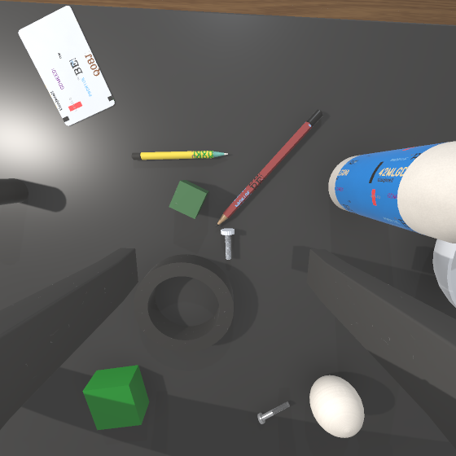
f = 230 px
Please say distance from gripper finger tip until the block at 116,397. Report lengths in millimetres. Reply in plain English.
approx 245 millimetres

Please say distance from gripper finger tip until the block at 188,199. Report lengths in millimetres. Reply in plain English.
approx 92 millimetres

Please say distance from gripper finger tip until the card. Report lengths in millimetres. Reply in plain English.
approx 236 millimetres

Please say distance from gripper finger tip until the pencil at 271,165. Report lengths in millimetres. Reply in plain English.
approx 125 millimetres

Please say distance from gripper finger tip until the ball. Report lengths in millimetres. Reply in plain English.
approx 226 millimetres

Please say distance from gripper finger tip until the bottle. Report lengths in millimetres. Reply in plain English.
approx 116 millimetres

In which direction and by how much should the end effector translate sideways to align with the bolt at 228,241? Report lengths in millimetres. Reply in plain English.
About 5 millimetres to the right, I think.

